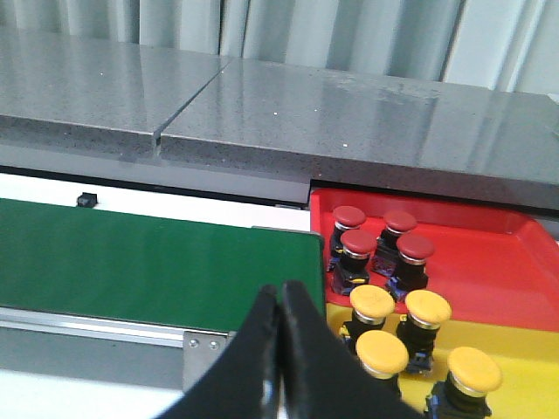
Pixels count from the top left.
true distance the long green conveyor belt at pixel (x=72, y=261) to the yellow button at pixel (x=373, y=303): 264 millimeters
the yellow button at pixel (x=373, y=303) grasp width: 34 millimeters
point-to-point distance the red tray at pixel (x=493, y=264)–the yellow tray at pixel (x=527, y=353): 161 millimeters
depth order the red tray at pixel (x=493, y=264) vs the yellow button at pixel (x=373, y=303) - farther: the red tray
